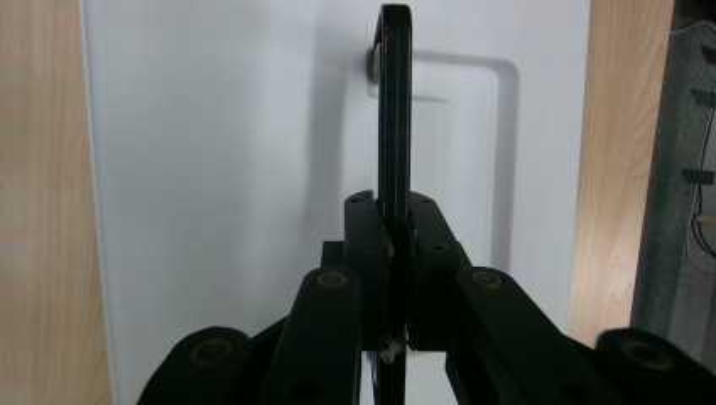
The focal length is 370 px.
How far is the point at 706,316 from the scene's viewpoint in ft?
4.12

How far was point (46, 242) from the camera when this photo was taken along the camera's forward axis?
0.810 ft

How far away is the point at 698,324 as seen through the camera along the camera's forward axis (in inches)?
49.21

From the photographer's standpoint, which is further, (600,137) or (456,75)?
(600,137)

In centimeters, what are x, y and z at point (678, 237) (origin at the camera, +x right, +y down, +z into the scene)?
(104.7, 11.4, 118.8)

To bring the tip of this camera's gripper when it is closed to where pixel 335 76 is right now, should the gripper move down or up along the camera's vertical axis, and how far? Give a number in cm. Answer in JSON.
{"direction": "up", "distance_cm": 10.2}

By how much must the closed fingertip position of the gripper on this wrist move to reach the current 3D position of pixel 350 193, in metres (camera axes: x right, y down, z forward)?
(-0.014, -0.014, 0.179)

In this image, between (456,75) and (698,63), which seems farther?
(698,63)

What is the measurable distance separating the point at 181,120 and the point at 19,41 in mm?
105

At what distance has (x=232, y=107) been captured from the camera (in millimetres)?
265

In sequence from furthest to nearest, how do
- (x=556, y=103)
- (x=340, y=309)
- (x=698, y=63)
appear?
(x=698, y=63) → (x=556, y=103) → (x=340, y=309)

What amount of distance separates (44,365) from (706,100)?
166.1 cm

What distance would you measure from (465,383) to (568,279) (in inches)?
13.13

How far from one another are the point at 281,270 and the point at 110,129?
155mm

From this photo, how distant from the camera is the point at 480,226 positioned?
1.050 ft

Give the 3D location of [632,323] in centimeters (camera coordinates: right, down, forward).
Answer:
(89.2, 39.3, 118.0)

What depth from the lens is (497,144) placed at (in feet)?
1.04

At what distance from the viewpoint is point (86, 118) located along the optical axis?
0.25 metres

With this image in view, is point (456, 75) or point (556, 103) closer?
point (456, 75)

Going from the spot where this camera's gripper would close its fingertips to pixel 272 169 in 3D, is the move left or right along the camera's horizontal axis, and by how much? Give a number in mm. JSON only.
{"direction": "left", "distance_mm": 72}

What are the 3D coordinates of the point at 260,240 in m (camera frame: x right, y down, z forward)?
(-0.073, 0.029, 0.279)

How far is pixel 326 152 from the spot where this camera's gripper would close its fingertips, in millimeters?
180

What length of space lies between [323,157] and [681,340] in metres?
1.56

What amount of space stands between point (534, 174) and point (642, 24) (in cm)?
17.9

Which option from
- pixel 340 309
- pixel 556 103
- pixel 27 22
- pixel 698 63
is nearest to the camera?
pixel 340 309

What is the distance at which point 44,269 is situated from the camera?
248 mm

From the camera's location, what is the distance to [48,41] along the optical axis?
237mm
